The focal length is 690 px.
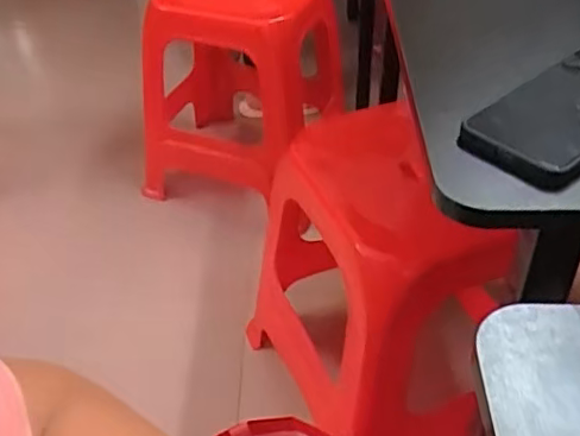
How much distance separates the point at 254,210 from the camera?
1.544 meters

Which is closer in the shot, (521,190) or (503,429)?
(503,429)

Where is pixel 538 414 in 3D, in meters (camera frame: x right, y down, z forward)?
(0.108, 0.085, 0.312)

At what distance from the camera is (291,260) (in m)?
1.253

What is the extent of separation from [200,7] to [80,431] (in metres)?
1.154

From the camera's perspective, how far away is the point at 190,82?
1.536 m

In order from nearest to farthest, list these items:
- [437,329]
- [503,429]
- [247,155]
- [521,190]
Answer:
[503,429], [521,190], [437,329], [247,155]

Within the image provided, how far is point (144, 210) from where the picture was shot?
1867 millimetres

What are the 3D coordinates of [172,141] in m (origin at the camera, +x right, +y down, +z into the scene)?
(-0.260, -0.169, 1.521)

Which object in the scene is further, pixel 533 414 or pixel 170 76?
pixel 170 76

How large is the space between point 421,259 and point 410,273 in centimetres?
2.9

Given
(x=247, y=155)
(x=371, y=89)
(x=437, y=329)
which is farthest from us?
(x=371, y=89)

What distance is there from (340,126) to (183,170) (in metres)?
0.653

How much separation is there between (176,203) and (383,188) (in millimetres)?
799

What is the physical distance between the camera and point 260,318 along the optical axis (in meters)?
1.199

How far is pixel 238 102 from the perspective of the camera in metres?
1.884

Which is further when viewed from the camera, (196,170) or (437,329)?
(196,170)

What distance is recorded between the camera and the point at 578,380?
32.5 centimetres

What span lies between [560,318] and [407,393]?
56.7 centimetres

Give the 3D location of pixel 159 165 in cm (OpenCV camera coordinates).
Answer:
(-29.8, -12.0, 156.6)

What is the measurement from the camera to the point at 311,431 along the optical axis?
0.821m

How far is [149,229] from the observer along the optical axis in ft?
5.974

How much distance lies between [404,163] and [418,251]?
187mm
